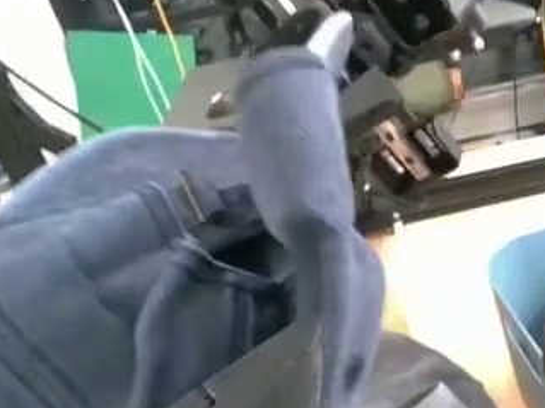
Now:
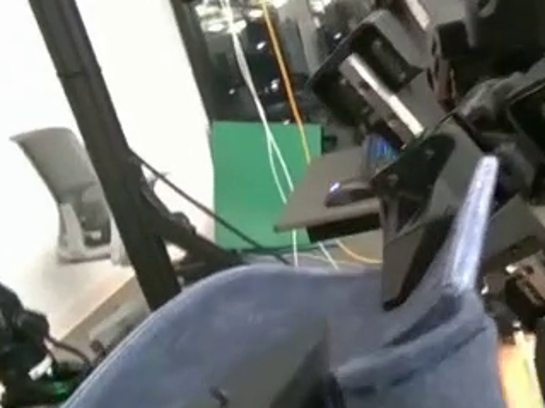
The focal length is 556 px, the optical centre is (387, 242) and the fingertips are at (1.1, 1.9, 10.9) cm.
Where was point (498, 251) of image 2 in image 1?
[359, 114]
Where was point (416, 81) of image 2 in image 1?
out of view
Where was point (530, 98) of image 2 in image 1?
out of view
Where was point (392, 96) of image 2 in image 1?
out of view
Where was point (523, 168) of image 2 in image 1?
[381, 44]
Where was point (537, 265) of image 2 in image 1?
[396, 133]
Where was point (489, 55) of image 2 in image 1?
out of view
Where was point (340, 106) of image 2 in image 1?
out of view
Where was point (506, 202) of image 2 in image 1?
[366, 70]
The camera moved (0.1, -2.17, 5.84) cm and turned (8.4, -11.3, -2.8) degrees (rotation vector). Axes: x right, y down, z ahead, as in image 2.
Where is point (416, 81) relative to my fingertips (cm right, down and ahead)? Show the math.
Same point in image 1: out of view, so can't triangulate
Depth by eye ≈ 27.1 cm
Right of the camera = (x − centre x) × depth / focal length = (416 − 387) × 27.1 / 556 = 1.4 cm
Down from the camera = (y − centre y) × depth / focal length = (81 − 242) × 27.1 / 556 = -7.8 cm
From the fingertips = (right, down, depth) − fingertips = (1.4, -7.8, 27.1) − (1.1, 1.9, 10.9) = (0.3, -9.7, 16.2) cm
Between the fingers? no
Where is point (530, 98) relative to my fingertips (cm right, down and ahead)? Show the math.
Same point in image 1: out of view, so can't triangulate
Depth by eye ≈ 24.6 cm
Right of the camera = (x − centre x) × depth / focal length = (530 − 387) × 24.6 / 556 = 6.3 cm
Down from the camera = (y − centre y) × depth / focal length = (98 − 242) × 24.6 / 556 = -6.4 cm
From the fingertips = (right, down, depth) − fingertips = (6.3, -6.4, 24.6) − (1.1, 1.9, 10.9) = (5.2, -8.3, 13.7) cm
Between the fingers? no
